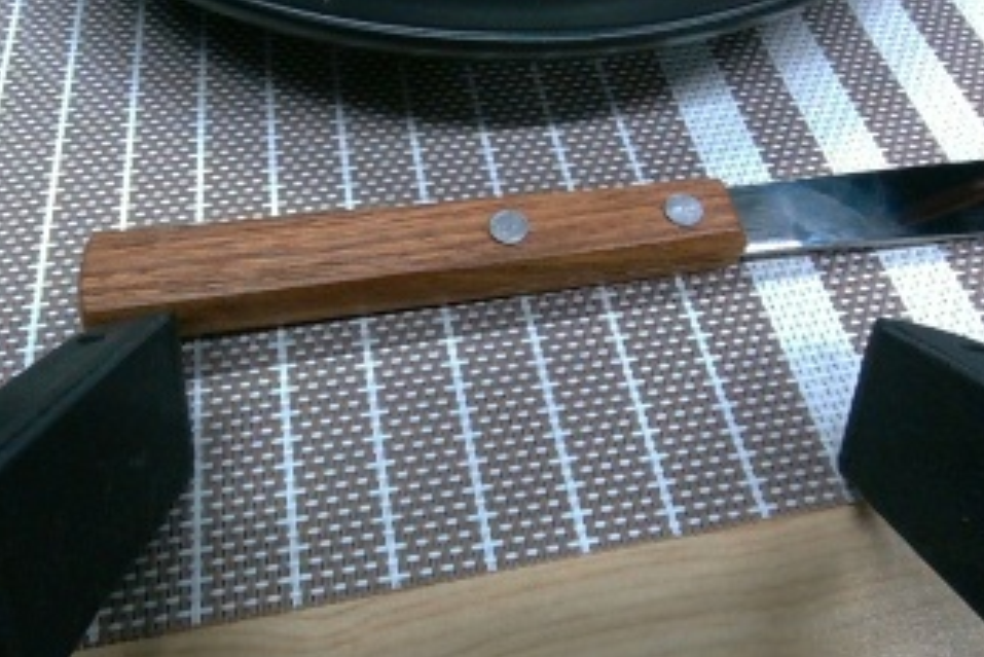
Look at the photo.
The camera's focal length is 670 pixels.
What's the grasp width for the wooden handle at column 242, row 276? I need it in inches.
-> 0.6 in
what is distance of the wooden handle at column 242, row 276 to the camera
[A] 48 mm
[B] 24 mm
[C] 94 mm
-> [C] 94 mm
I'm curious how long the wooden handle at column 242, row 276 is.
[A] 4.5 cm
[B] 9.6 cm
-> [B] 9.6 cm
